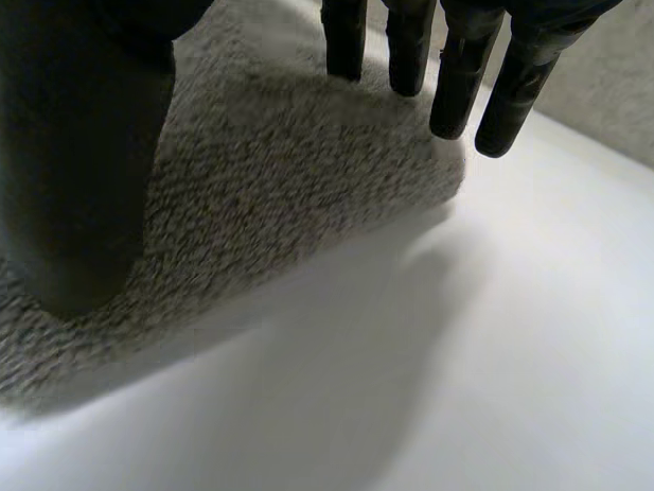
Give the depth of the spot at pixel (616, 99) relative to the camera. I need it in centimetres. 52.3 centimetres
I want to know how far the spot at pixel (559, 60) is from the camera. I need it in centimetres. 54.8 centimetres
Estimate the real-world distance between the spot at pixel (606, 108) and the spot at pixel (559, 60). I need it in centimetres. 8.8 centimetres
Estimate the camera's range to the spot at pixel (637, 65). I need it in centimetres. 50.0 centimetres
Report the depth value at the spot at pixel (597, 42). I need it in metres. 0.518 metres
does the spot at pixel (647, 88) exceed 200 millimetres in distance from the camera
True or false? true
